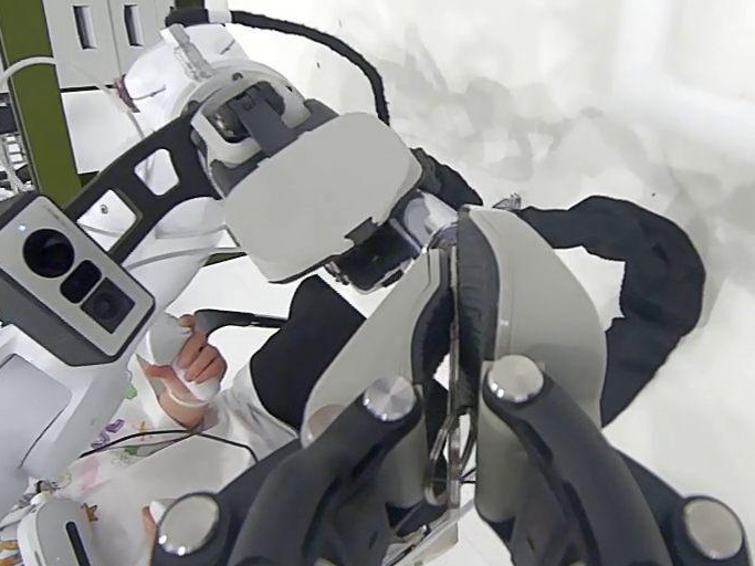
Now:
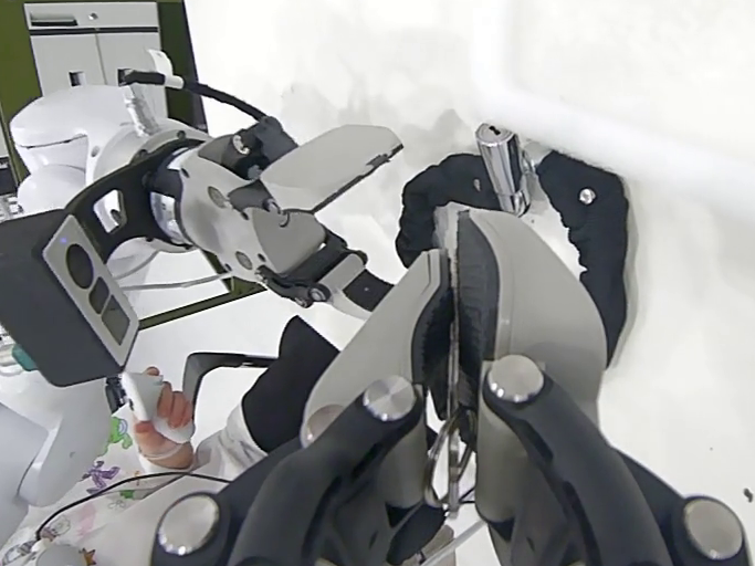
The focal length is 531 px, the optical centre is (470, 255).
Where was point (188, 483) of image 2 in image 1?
[196, 446]
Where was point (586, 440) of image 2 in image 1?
on the gripper
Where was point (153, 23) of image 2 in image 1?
out of view
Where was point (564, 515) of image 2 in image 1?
on the gripper
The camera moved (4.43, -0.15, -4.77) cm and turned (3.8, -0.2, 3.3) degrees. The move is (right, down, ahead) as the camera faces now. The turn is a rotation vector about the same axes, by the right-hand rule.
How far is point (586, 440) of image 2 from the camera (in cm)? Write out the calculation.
In image 1: it moves with the camera, so can't triangulate
Estimated depth ≈ 7.6 cm
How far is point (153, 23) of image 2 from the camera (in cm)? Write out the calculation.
In image 1: out of view, so can't triangulate
Estimated depth ≈ 173.8 cm
